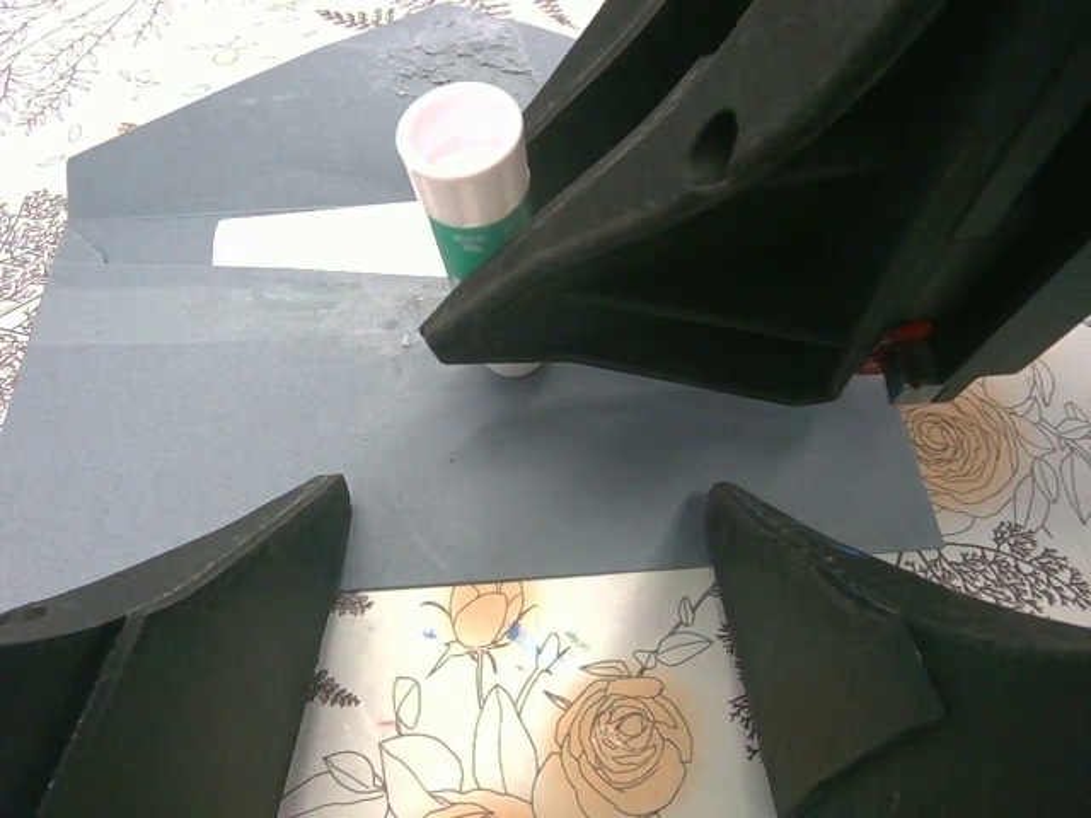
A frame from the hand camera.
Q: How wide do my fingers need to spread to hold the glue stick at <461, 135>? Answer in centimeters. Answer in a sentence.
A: For the glue stick at <461, 135>, the width is 1.8cm.
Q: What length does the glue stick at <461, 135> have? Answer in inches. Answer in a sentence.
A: Measured along its longest side, the glue stick at <461, 135> is about 1.0in.
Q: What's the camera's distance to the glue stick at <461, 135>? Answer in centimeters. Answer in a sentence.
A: The camera is separated from the glue stick at <461, 135> by 10.5cm.
